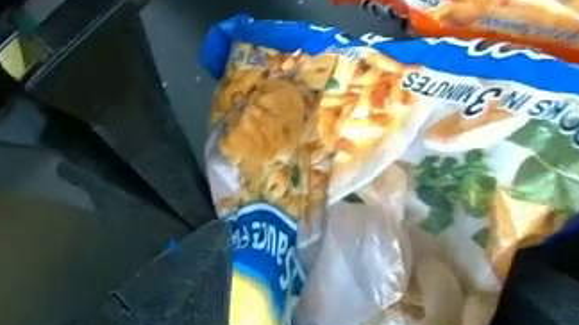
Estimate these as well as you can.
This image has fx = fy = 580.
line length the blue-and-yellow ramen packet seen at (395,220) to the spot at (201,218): 8.8 cm.
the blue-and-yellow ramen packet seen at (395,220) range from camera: 8.9 cm.
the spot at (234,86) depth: 15.2 cm.
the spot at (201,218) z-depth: 16.7 cm.
